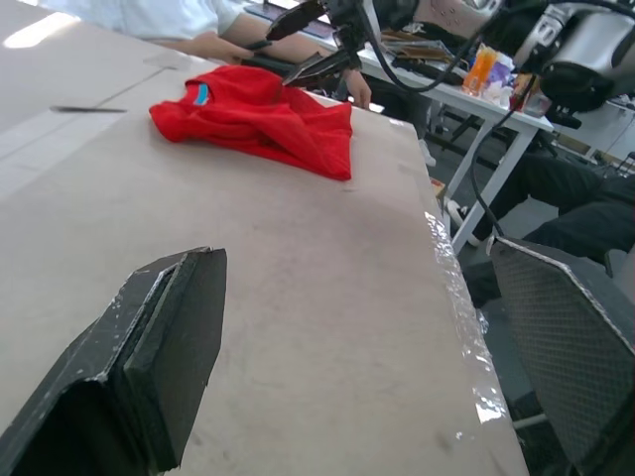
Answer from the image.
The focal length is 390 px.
Compute the depth of the surface at 329,185 in camera coordinates. (Unit: metres)
0.412
i need the depth for the surface at 309,307
(Unit: metres)
0.259
What is the depth value of the surface at 106,234 (metres)?
0.266
